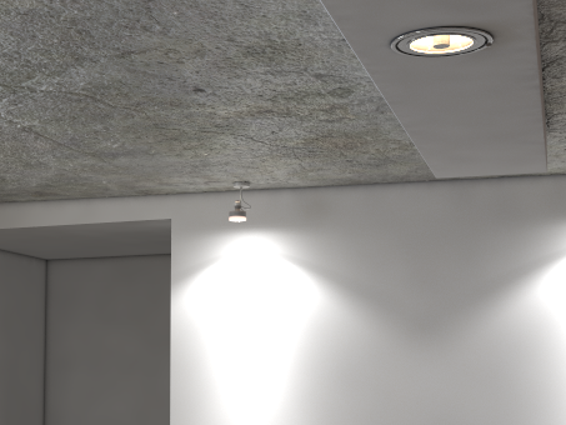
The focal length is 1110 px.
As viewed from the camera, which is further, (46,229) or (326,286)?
(46,229)

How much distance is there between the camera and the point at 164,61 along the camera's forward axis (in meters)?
2.92

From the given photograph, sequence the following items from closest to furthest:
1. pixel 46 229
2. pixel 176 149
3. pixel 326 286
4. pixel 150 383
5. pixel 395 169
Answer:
1. pixel 176 149
2. pixel 395 169
3. pixel 326 286
4. pixel 46 229
5. pixel 150 383

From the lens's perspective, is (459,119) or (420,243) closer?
(459,119)

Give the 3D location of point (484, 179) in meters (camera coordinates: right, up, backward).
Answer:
(0.83, 0.14, -4.74)

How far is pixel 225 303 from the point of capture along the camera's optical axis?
493cm

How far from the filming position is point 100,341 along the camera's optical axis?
6.51m

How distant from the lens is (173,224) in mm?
5045

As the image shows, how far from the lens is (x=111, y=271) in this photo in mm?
6548

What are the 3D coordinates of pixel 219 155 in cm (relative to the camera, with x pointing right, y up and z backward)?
(-24, 21, -418)

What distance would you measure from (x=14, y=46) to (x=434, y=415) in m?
2.62

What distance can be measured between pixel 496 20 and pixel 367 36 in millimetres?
252

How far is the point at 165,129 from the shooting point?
3723 mm

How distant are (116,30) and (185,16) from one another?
0.64ft

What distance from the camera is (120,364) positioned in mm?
6458

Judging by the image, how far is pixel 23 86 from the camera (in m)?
3.16

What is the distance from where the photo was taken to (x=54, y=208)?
520 centimetres

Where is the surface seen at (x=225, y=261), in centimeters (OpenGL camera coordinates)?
(-26, -22, -496)

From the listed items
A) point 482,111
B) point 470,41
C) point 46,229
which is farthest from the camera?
point 46,229

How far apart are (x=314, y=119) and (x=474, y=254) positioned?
1379mm

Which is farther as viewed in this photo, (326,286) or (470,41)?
(326,286)

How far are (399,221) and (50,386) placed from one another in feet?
9.06

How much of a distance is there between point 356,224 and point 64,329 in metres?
2.46
